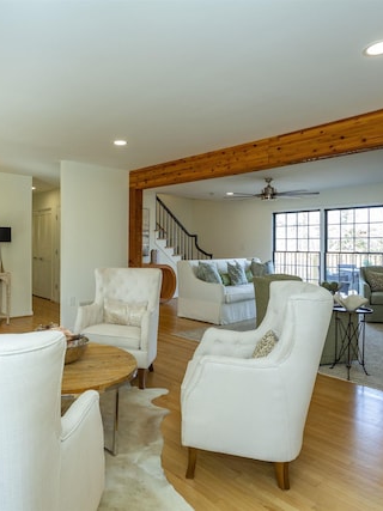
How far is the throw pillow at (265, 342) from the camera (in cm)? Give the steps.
Opposite edges: (273, 331), (255, 358)
Physical span ≈ 19.6 cm
Span in the image = √((273 - 255)² + (358 - 331)²) = 32 px
Focal length ≈ 370 px
Depth = focal length · physical span / span in the image = 370 · 19.6 / 32 = 226.6 cm
